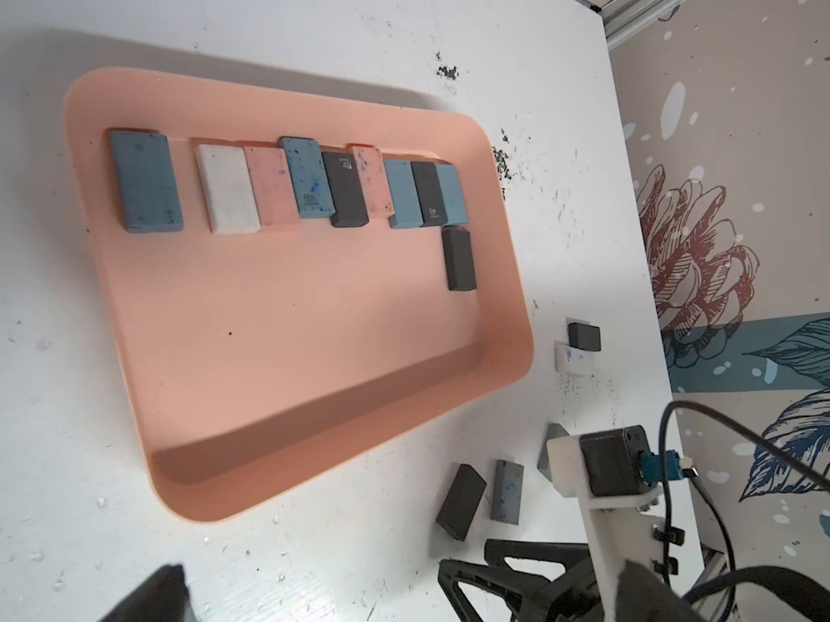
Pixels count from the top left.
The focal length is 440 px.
Prompt: For the blue-stained grey eraser at pixel column 507, row 501 to end up at the storage box at pixel column 290, row 337, does it shift right or left?
Options: left | right
Response: left

Prompt: Picture-wise, is the storage box at pixel column 290, row 337 up or down from the black eraser at pixel column 461, row 501?
Options: up | down
Response: up

Prompt: Moving the black eraser at pixel column 461, row 501 toward the storage box at pixel column 290, row 337: is that a move to the left or to the right in this view?
Options: left | right
Response: left

Prompt: Image-space vertical direction needed to move the storage box at pixel column 290, row 337 onto the blue-stained grey eraser at pixel column 507, row 501: up or down?
Options: up | down
Response: down

